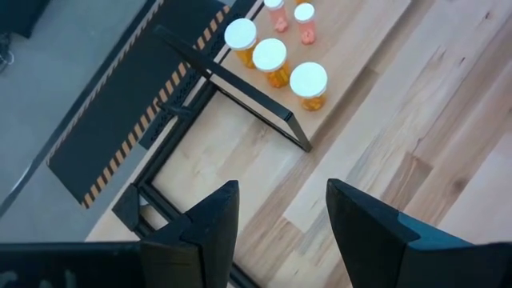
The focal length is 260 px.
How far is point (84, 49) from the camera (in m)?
1.798
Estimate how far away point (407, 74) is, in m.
0.393
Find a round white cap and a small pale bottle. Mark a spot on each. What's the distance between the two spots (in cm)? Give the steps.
Round white cap: pixel (308, 78), depth ≈ 31.6 cm
Small pale bottle: pixel (269, 55), depth ≈ 33.6 cm
Offset across the image ≈ 5.9 cm
Depth offset = 33.6 − 31.6 = 2.0 cm
Total distance = √(offset across the image² + depth offset²) = √(5.9² + 2.0²) = 6.2 cm
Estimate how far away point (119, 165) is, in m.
1.517
